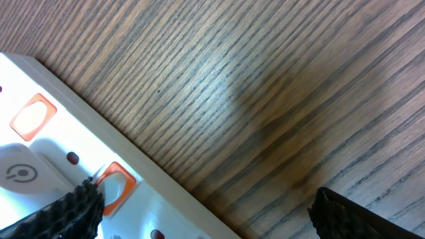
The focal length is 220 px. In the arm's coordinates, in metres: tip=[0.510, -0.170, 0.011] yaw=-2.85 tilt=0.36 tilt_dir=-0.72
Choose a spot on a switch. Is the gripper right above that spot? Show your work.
Switch: at (113, 186)
Where the gripper would land: (217, 180)
Offset right in the image ~ -0.047 m
Offset up in the image ~ 0.001 m
Image right, in the arm's axes = (cos(yaw), sin(yaw)) = (cos(-2.85), sin(-2.85)) = (-0.958, -0.287)
Image up, in the arm's axes = (-sin(yaw), cos(yaw)) = (0.287, -0.958)
Move = offset right * image right + offset up * image up = -0.047 * (-0.958, -0.287) + 0.001 * (0.287, -0.958) = (0.045, 0.013) m
Goal = tip + move = (0.510, -0.170) + (0.045, 0.013) = (0.555, -0.157) m
Length of the move = sqrt(0.045**2 + 0.013**2) = 0.047 m
Lined up (within 0.02 m)? 0.047 >= 0.02, so no
